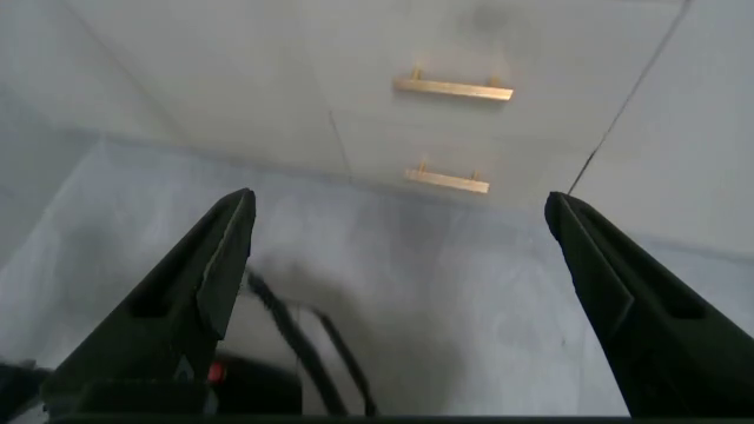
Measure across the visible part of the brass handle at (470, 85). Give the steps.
Real size ≈ 13.9 cm
Edges: (399, 77), (512, 90)
Size in pixels = √((512 - 399)² + (90 - 77)²) = 114 px
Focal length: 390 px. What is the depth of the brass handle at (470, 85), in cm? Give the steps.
Distance from the camera = focal length × real size / size in pixels = 390 × 13.9 / 114 = 47.6 cm
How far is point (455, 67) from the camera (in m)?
0.454
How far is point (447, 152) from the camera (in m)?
0.603
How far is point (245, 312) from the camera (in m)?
0.808
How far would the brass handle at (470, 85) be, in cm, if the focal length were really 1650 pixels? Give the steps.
Distance from the camera = focal length × real size / size in pixels = 1650 × 13.9 / 114 = 201.2 cm
